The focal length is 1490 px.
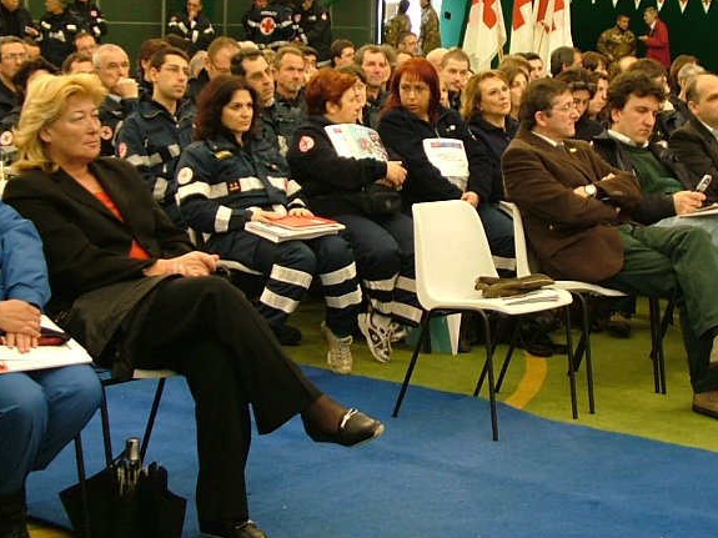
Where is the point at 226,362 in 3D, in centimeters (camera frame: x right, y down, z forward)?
(-34, 24, 391)

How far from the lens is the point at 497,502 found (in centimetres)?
436

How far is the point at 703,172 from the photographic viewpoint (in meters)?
6.14

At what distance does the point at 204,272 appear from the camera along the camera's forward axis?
4.22 meters

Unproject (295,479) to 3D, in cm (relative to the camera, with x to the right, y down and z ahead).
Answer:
(-19, 64, 462)

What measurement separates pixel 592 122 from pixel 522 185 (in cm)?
231

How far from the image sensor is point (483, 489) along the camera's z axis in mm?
4482

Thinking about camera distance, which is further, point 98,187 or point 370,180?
point 370,180

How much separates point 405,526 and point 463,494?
1.10ft

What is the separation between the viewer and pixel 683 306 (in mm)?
5514

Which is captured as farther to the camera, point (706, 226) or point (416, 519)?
point (706, 226)

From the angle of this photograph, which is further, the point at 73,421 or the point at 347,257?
the point at 347,257

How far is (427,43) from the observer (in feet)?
58.6

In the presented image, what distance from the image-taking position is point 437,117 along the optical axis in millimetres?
6652

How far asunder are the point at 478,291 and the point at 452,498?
1122mm

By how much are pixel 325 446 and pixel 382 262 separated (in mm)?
1353

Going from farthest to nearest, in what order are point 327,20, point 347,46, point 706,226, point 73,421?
1. point 327,20
2. point 347,46
3. point 706,226
4. point 73,421

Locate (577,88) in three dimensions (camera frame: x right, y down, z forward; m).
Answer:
(1.10, -0.91, 7.40)

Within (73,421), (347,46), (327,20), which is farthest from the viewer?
(327,20)

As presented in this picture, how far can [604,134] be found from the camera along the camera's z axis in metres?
6.20

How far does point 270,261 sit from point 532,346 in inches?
49.9

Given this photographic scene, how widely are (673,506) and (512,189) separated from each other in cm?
176

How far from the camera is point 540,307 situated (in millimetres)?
5161
